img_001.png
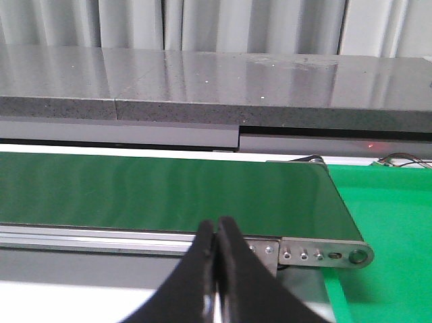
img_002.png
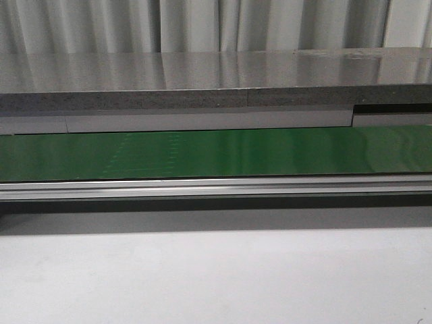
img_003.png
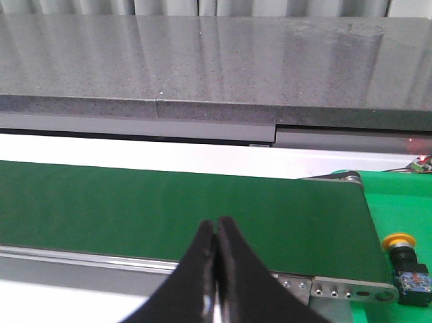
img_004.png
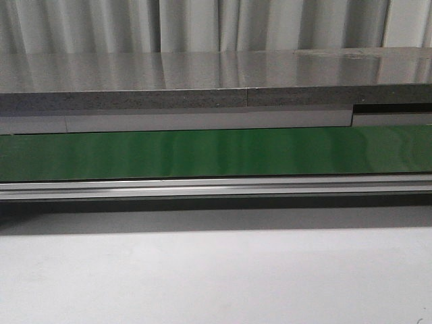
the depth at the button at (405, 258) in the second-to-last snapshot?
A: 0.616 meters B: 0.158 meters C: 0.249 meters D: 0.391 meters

D

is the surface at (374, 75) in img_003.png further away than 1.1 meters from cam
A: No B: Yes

A

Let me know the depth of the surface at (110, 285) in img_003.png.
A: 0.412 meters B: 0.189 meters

A

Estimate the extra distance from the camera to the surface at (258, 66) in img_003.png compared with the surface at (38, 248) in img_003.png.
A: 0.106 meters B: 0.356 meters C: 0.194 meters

B

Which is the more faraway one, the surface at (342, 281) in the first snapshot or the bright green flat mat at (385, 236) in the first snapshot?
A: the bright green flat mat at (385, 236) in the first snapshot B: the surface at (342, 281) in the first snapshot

A

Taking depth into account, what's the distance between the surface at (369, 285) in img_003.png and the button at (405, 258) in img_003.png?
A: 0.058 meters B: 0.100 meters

B

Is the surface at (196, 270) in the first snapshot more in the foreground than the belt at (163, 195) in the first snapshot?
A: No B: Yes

B

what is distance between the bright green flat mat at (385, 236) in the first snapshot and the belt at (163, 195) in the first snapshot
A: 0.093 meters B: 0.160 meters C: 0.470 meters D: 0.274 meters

D

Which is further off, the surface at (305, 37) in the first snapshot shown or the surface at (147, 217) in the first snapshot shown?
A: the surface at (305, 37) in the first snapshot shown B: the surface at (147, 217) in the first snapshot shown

A

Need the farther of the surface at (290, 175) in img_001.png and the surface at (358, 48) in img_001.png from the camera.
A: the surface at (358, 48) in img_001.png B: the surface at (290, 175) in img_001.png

A

